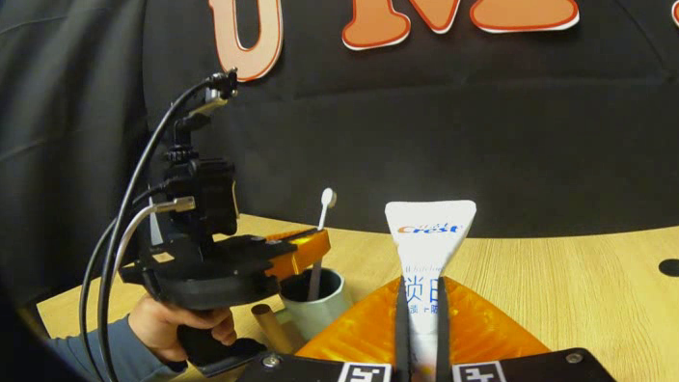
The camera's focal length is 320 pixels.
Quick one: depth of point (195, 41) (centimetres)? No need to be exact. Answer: 68 centimetres
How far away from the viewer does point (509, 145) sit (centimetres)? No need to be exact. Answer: 39 centimetres
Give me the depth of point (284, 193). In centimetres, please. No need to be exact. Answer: 71 centimetres
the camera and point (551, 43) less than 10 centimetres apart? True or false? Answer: false
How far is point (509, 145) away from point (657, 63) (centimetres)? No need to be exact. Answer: 27 centimetres
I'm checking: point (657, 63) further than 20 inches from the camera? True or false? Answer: false
